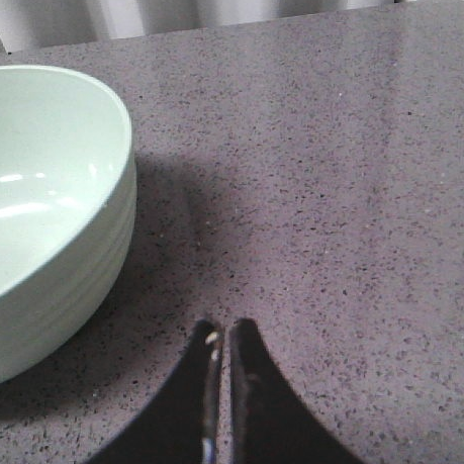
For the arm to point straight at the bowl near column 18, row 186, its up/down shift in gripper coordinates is 0.9 in down.
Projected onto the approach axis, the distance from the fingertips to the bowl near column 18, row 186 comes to 8.4 in.
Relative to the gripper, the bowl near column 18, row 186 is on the left.
